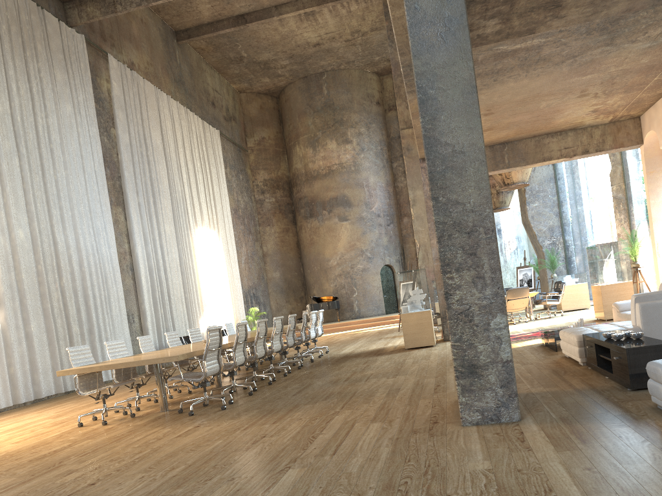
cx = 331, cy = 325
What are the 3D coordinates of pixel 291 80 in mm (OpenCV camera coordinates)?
(-1789, -11186, 25982)

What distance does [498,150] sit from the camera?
11.5 meters

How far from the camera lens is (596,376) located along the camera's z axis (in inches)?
223

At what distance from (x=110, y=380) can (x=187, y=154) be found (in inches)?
365

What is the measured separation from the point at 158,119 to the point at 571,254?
59.8 feet

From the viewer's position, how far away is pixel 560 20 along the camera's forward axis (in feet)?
16.3

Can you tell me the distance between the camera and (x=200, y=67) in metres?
22.1

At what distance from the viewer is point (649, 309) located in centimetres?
623

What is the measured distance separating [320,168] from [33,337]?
683 inches

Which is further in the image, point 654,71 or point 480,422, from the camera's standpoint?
point 654,71

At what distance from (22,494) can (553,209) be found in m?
16.7

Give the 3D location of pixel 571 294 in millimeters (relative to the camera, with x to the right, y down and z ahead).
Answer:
(6602, -821, 15577)

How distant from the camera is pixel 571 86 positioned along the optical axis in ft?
28.2

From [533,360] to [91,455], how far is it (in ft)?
17.6

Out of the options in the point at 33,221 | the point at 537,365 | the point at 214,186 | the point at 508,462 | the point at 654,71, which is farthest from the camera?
the point at 214,186

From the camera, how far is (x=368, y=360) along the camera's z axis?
1040 cm

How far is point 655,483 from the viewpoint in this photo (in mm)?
2740

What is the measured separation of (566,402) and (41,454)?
5.02 m

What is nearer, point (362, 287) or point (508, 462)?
point (508, 462)

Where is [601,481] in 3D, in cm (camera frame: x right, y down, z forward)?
(136, 79, 286)

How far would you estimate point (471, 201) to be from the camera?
4293 millimetres

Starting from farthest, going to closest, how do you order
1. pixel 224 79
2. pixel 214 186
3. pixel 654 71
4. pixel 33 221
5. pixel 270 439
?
pixel 224 79, pixel 214 186, pixel 33 221, pixel 654 71, pixel 270 439
